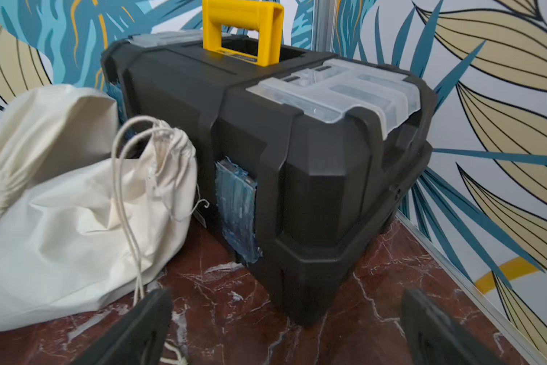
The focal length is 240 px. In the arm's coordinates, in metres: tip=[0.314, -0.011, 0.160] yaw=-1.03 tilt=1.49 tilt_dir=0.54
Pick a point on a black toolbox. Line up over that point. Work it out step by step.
Black toolbox: at (327, 176)
Going straight down, the gripper lands: below the image
Gap right in the image ≈ 0.023 m
Gap up in the image ≈ 0.056 m
Image right, in the arm's axes = (cos(yaw), sin(yaw)) = (cos(-1.03), sin(-1.03)) = (0.515, -0.857)
Image up, in the arm's axes = (-sin(yaw), cos(yaw)) = (0.857, 0.515)
Move = gap right × image right + gap up × image up = 0.023 × (0.515, -0.857) + 0.056 × (0.857, 0.515) = (0.060, 0.009) m
Goal = tip + move = (0.314, -0.011) + (0.060, 0.009) = (0.374, -0.002) m
Length of the move = √(0.060² + 0.009²) = 0.061 m
Lined up before moving (within 0.02 m)? 0.061 ≥ 0.02, so no
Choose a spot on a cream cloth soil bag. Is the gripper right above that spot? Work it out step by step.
Cream cloth soil bag: at (52, 262)
Going straight down, the gripper lands: below the image
Gap right in the image ≈ -0.187 m
Gap up in the image ≈ 0.070 m
Image right, in the arm's axes = (cos(yaw), sin(yaw)) = (cos(-1.03), sin(-1.03)) = (0.515, -0.857)
Image up, in the arm's axes = (-sin(yaw), cos(yaw)) = (0.857, 0.515)
Move = gap right × image right + gap up × image up = -0.187 × (0.515, -0.857) + 0.070 × (0.857, 0.515) = (-0.036, 0.196) m
Goal = tip + move = (0.314, -0.011) + (-0.036, 0.196) = (0.278, 0.185) m
Length of the move = √((-0.036)² + 0.196²) = 0.199 m
Lined up (within 0.02 m)? 0.199 ≥ 0.02, so no
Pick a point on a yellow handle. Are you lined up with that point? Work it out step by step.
Yellow handle: at (240, 13)
Going straight down, the gripper lands: below the image
Gap right in the image ≈ -0.048 m
Gap up in the image ≈ 0.241 m
Image right, in the arm's axes = (cos(yaw), sin(yaw)) = (cos(-1.03), sin(-1.03)) = (0.515, -0.857)
Image up, in the arm's axes = (-sin(yaw), cos(yaw)) = (0.857, 0.515)
Move = gap right × image right + gap up × image up = -0.048 × (0.515, -0.857) + 0.241 × (0.857, 0.515) = (0.182, 0.165) m
Goal = tip + move = (0.314, -0.011) + (0.182, 0.165) = (0.496, 0.154) m
Length of the move = √(0.182² + 0.165²) = 0.246 m
Lined up (within 0.02 m)? 0.246 ≥ 0.02, so no
